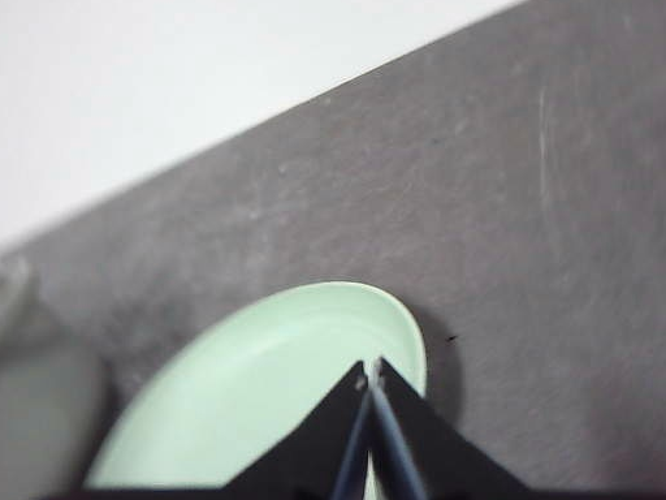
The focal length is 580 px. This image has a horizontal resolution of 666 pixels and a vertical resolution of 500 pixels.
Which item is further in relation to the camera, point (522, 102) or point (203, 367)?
point (522, 102)

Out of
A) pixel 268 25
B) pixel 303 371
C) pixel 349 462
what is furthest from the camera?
pixel 268 25

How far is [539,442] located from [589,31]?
0.428 meters

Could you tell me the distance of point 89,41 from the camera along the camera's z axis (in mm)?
772

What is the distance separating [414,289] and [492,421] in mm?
117

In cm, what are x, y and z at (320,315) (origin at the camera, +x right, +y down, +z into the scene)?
(-0.8, 4.1, 36.2)

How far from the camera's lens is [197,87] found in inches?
31.39

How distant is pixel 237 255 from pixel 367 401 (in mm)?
425

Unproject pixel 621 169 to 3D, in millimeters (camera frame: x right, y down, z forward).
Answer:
(175, -49, 348)

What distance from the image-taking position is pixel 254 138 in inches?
30.71

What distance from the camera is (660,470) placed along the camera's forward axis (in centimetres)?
20.5

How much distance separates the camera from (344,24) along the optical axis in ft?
2.399

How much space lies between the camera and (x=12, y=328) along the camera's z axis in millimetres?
324

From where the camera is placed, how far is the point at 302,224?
510 millimetres

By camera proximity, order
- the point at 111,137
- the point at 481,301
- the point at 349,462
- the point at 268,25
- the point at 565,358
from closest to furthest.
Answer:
the point at 349,462
the point at 565,358
the point at 481,301
the point at 268,25
the point at 111,137

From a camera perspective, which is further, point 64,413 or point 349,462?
point 64,413

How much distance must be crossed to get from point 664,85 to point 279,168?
38.3cm

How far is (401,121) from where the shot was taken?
1.907 feet

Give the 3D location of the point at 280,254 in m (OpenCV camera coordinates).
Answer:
(-0.043, 0.004, 0.485)

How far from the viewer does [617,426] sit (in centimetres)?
22.5

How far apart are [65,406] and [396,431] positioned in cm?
31.7

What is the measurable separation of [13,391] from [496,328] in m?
0.262
